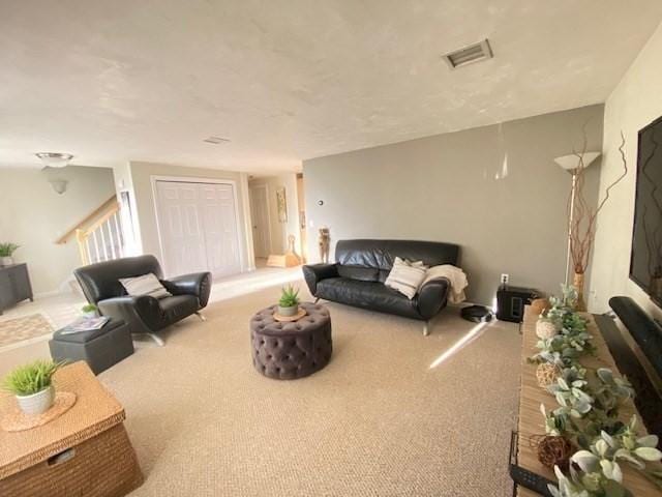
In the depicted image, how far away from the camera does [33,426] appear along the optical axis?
1.31m

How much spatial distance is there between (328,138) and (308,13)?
2331 millimetres

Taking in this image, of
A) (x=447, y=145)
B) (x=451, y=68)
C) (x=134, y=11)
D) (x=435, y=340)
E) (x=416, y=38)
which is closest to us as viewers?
(x=134, y=11)

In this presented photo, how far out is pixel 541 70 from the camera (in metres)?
2.00

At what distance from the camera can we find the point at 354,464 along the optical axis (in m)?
1.53

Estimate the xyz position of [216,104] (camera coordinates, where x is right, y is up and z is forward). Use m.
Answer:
(-0.95, 1.20, 2.35)

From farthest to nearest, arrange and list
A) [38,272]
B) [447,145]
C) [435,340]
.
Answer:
[38,272]
[447,145]
[435,340]

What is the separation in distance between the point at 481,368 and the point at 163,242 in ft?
16.8

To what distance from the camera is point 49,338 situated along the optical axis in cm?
339

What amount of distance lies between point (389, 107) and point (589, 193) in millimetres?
2241

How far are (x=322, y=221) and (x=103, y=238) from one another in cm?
390

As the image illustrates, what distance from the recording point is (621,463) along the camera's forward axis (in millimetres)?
806

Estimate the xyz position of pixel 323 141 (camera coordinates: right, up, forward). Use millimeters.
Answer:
(-104, 1434, 3793)

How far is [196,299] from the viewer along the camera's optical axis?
3393mm

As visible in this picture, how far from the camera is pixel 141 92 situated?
207 cm

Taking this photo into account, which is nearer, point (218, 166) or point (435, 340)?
point (435, 340)

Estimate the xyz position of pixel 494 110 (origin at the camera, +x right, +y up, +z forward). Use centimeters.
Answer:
(163, 137, 281)

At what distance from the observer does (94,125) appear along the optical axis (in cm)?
273

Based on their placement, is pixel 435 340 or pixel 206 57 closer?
pixel 206 57

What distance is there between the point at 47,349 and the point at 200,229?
2976mm

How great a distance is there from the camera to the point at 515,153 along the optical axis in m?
3.22

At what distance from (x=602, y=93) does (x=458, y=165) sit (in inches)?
54.3
